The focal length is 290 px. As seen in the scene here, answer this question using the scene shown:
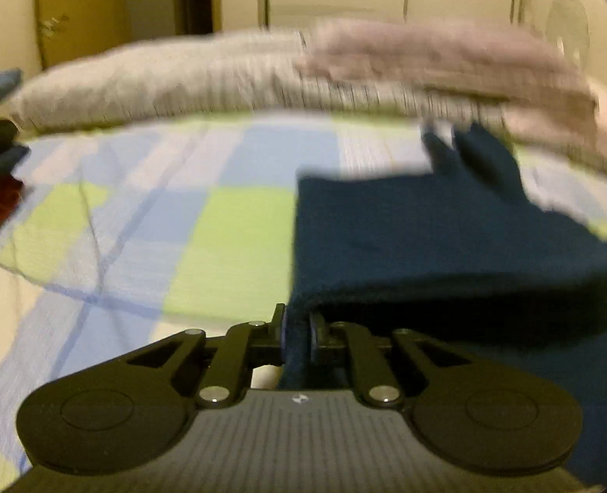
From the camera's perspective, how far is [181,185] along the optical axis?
1.058ft

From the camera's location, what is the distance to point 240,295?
0.215m

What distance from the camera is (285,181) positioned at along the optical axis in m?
0.329

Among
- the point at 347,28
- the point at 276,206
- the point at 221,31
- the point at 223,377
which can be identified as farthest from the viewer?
the point at 221,31

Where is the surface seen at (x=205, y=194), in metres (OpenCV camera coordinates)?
(-0.112, -0.060, 0.309)

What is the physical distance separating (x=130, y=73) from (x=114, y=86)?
0.044m

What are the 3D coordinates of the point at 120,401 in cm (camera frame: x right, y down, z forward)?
(-4.3, 3.7, 4.9)

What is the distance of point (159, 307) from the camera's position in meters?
0.202

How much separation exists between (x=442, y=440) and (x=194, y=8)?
3208 mm

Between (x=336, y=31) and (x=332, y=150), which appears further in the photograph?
(x=336, y=31)

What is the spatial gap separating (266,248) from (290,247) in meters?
0.021

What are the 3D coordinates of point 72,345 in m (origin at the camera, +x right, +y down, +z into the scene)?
(-0.188, 0.082, 0.165)

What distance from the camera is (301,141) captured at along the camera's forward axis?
402 mm

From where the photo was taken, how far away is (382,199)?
10.80 inches

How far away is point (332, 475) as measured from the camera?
0.038 meters

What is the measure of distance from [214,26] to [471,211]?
2083 millimetres

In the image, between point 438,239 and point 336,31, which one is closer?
point 438,239

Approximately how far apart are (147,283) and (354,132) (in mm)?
376

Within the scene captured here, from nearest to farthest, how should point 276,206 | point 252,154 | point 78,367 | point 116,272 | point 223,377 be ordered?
point 223,377
point 78,367
point 116,272
point 276,206
point 252,154

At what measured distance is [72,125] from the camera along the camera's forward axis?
0.458 m

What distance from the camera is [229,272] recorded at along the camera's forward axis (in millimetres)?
231

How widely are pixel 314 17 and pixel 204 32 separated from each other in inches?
53.65
